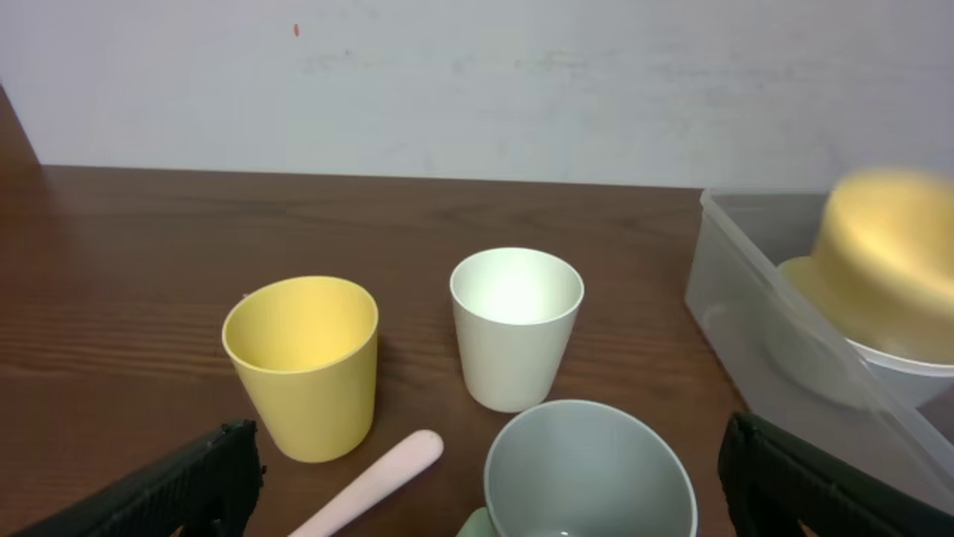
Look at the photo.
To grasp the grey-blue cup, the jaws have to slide right.
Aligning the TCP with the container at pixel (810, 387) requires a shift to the right.
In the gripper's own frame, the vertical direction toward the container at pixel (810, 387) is down.
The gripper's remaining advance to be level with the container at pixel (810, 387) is 126 millimetres.
